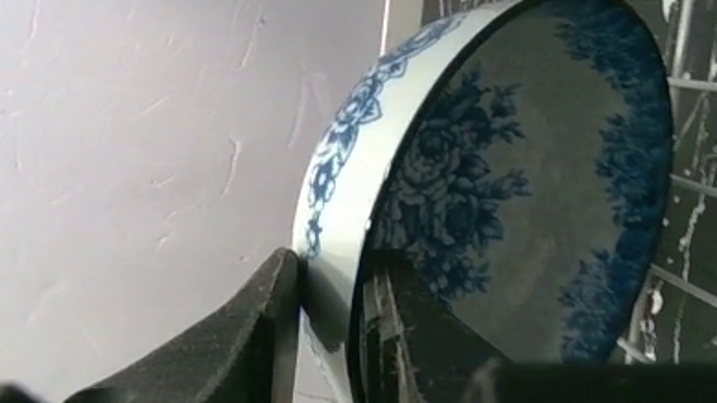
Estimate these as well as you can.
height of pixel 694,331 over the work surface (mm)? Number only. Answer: 0
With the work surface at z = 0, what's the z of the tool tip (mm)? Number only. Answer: 143
